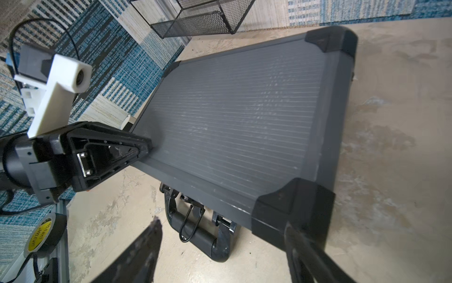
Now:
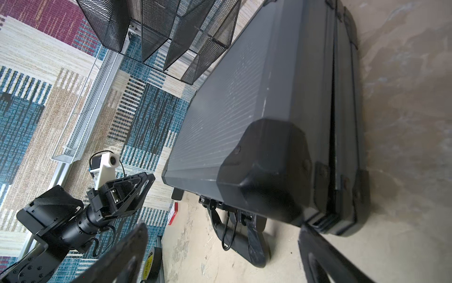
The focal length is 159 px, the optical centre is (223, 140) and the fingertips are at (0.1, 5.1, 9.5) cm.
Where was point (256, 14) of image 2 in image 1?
[292, 41]
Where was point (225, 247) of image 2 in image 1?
[182, 239]
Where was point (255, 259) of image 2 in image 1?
[217, 255]
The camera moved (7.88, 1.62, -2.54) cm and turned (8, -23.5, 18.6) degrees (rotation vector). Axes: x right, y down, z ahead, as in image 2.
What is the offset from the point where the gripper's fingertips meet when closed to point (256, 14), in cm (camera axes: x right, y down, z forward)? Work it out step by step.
Same point in image 1: (292, 41)
Lens distortion: small
With the camera's turn undone = (292, 41) rotated by (-8, 23.5, -18.6) degrees = (335, 19)
Disparity in x = 335 − 256 = 79 px
Pixels from centre = 335 − 223 = 112 px
Depth = (focal length × move right − pixels from centre × move ahead) ÷ disparity = (159 × 7.88 − 112 × (-2.54)) ÷ 79 = (1252.92 − (-284.48)) ÷ 79 = 1537.4 ÷ 79 = 19.5 cm
Right of the camera ≈ 4.0 cm
Down from the camera ≈ -14.4 cm
Offset = (right, down, depth) − fingertips = (4.0, -14.4, 19.5) − (0.1, 5.1, 9.5) = (3.9, -19.5, 10.0) cm
Between the fingers? no
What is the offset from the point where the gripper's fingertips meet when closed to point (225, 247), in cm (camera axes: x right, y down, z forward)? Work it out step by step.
Same point in image 1: (182, 239)
Lens distortion: small
With the camera's turn undone = (182, 239) rotated by (-8, 23.5, -18.6) degrees = (289, 274)
Disparity in x = 289 − 225 = 64 px
Pixels from centre = 289 − 223 = 66 px
Depth = (focal length × move right − pixels from centre × move ahead) ÷ disparity = (159 × 7.88 − 66 × (-2.54)) ÷ 64 = (1252.92 − (-167.64)) ÷ 64 = 1420.56 ÷ 64 = 22.2 cm
Right of the camera ≈ 0.2 cm
Down from the camera ≈ 13.9 cm
Offset = (right, down, depth) − fingertips = (0.2, 13.9, 22.2) − (0.1, 5.1, 9.5) = (0.1, 8.8, 12.7) cm
Between the fingers? no
